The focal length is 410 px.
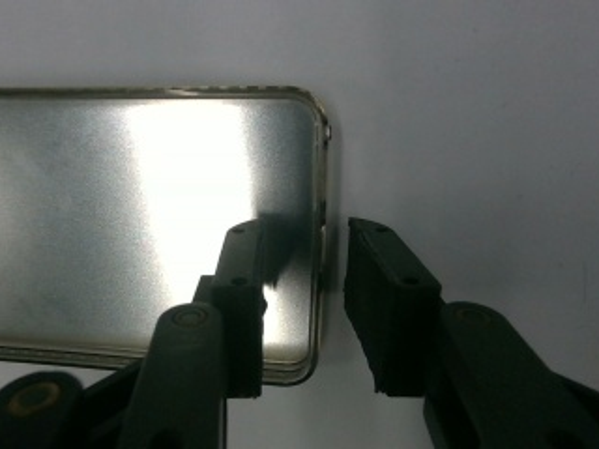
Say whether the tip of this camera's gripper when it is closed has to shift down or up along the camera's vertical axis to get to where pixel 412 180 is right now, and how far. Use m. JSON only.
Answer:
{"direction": "up", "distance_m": 0.019}

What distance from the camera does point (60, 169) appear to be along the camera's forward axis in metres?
0.115

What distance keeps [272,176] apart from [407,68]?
43mm

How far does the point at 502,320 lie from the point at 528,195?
0.050 meters

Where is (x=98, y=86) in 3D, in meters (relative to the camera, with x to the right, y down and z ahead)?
(-0.056, -0.038, 0.109)

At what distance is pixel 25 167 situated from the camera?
116mm

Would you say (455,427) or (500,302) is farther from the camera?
(500,302)

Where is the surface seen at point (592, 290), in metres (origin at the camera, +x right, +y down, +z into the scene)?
(0.076, 0.017, 0.110)

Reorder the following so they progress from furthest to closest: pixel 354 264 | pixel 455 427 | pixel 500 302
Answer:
pixel 500 302 > pixel 354 264 > pixel 455 427

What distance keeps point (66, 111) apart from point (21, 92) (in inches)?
0.57

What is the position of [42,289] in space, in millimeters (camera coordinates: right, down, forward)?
(-83, 21, 125)

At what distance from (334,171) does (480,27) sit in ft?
0.157

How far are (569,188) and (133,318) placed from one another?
0.415ft

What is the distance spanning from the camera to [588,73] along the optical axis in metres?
0.099

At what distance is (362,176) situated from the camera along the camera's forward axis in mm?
108

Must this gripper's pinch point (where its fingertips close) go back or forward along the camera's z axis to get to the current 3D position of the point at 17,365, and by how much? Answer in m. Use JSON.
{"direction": "forward", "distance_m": 0.018}

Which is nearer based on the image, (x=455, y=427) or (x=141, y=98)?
(x=455, y=427)

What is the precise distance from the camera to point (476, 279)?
112 millimetres

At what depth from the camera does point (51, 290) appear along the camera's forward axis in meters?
0.124

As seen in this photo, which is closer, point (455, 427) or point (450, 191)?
point (455, 427)

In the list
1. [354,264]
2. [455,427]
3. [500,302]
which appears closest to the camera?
[455,427]

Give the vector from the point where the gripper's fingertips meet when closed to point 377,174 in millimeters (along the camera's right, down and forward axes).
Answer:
(18, -20, -6)

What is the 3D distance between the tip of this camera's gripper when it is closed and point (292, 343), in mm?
29

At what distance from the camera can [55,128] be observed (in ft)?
0.369

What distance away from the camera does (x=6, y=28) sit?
0.352ft

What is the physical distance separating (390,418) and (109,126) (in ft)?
0.389

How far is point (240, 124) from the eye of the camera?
10.8 cm
